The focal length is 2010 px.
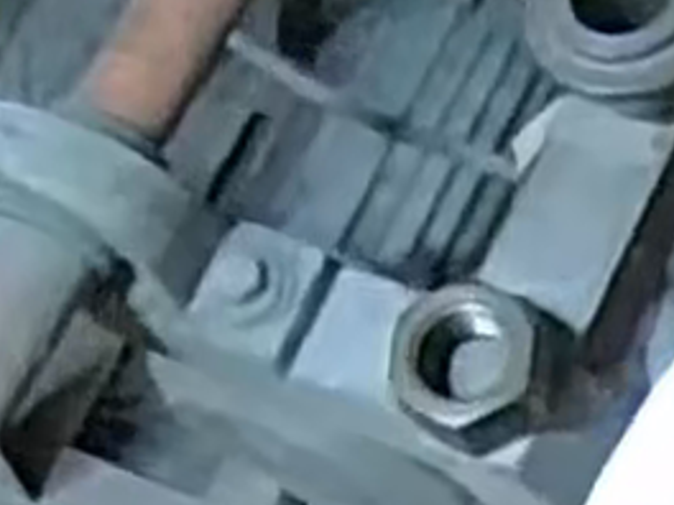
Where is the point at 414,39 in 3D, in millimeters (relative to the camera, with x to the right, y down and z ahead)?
(44, -121, 1134)

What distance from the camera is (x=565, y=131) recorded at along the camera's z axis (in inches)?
28.70

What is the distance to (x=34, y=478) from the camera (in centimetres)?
130.1

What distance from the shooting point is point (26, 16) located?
1421mm

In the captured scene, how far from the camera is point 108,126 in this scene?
704 millimetres

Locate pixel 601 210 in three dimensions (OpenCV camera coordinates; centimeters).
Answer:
(9.6, -1.5, 72.5)

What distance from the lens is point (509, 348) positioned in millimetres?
674

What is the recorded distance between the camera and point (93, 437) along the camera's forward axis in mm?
1332

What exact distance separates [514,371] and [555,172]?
9.2cm

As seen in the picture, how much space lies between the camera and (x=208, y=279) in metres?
0.723

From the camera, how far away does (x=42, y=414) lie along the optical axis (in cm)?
130.3

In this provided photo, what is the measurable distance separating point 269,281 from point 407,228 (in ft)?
1.277

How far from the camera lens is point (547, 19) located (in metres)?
0.704

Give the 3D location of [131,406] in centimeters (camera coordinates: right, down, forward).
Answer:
(-13.6, 10.2, 134.5)
